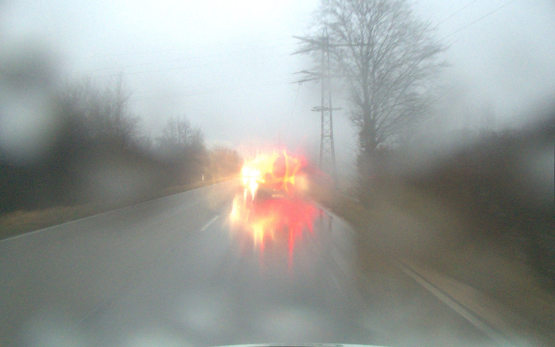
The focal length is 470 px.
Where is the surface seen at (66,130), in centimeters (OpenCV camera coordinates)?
(-1036, -184, 2243)

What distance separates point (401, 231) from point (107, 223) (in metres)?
8.06

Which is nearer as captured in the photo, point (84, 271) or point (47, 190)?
point (84, 271)

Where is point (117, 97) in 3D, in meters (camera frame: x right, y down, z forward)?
(-10.93, -4.62, 30.97)

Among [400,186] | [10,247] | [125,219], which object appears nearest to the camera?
[10,247]

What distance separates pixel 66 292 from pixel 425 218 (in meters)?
10.7

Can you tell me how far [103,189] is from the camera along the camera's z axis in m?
26.4

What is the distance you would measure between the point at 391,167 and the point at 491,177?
8.75 m

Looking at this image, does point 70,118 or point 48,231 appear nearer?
point 48,231

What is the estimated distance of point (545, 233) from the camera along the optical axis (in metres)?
8.37

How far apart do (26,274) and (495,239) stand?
8.68m

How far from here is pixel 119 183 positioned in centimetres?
3115

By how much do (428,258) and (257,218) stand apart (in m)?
9.77

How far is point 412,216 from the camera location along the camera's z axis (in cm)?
1642

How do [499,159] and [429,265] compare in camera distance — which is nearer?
[429,265]

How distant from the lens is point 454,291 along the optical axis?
642cm

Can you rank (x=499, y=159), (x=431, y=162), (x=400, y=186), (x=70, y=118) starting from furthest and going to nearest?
(x=70, y=118) > (x=400, y=186) > (x=431, y=162) > (x=499, y=159)

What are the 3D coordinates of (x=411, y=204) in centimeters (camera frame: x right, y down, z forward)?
(470, 116, 1698)

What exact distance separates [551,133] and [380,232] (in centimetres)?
449

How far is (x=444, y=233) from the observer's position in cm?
1243

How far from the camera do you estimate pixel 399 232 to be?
36.3 ft

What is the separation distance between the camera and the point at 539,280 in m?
7.34

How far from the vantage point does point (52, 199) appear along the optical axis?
818 inches
